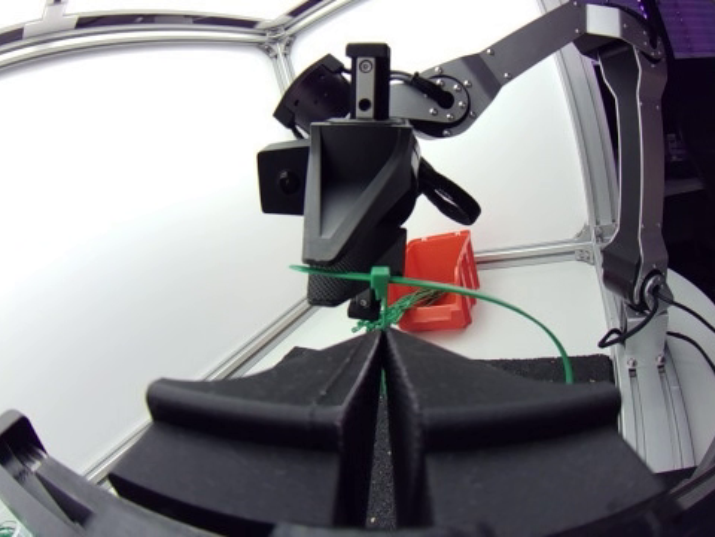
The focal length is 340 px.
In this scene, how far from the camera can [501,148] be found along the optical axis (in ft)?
2.21

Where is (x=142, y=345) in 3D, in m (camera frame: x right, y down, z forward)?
(-0.413, 0.153, 0.543)

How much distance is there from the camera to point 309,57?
802 millimetres

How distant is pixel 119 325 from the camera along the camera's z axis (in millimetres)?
509

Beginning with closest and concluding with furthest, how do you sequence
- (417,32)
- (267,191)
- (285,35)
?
(267,191) < (417,32) < (285,35)

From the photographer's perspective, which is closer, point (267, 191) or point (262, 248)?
point (267, 191)

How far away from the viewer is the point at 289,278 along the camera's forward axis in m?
0.88

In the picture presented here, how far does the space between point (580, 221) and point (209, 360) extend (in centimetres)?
88.1

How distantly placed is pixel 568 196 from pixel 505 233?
0.18m

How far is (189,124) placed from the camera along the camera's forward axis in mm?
642

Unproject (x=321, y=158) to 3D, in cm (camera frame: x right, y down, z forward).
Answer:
(-1.7, -5.0, 15.0)

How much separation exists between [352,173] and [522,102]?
0.65m

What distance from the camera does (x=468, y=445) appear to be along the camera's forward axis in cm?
3.9

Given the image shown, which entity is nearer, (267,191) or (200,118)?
(267,191)

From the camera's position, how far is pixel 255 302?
0.78 metres

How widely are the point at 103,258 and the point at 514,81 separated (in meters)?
0.90

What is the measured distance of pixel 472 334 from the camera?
0.56 metres

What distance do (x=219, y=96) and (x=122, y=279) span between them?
1.595 ft

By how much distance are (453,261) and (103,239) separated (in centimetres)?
72.3

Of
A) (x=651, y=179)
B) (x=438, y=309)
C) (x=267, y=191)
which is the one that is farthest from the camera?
(x=438, y=309)

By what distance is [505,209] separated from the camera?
0.73 m

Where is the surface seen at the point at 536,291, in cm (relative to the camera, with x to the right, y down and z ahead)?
(35.6, 5.1, 60.7)

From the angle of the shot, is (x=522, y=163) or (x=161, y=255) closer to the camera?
(x=161, y=255)
